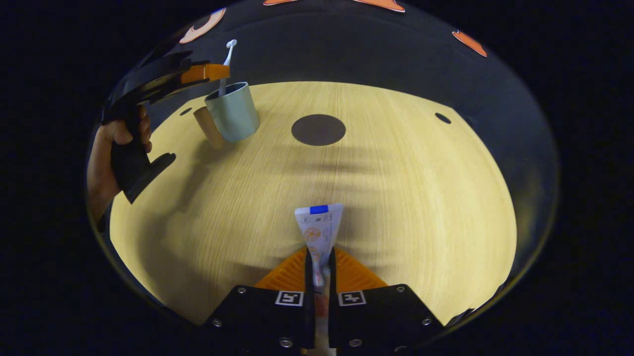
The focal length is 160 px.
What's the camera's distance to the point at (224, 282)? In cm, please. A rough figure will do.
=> It's about 13 cm away.
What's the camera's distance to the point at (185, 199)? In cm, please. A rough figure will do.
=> It's about 20 cm away.
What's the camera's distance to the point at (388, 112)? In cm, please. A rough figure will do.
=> It's about 31 cm away.
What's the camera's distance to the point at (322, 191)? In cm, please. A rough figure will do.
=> It's about 20 cm away.
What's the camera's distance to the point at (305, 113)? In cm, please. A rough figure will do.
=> It's about 31 cm away.
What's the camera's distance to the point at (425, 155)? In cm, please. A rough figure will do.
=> It's about 24 cm away.
